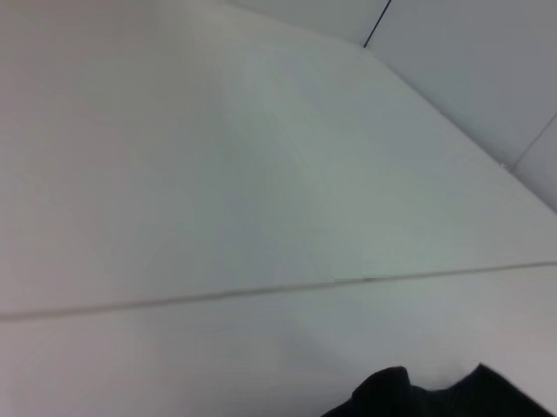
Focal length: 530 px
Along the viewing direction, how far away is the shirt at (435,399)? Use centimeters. about 34.9 cm
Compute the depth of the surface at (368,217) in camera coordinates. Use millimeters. about 516 mm
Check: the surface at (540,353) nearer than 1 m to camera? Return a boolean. true
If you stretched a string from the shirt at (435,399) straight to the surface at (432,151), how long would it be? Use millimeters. about 461 mm
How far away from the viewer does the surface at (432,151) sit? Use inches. about 29.3 in
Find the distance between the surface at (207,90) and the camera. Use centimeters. about 57.7 cm
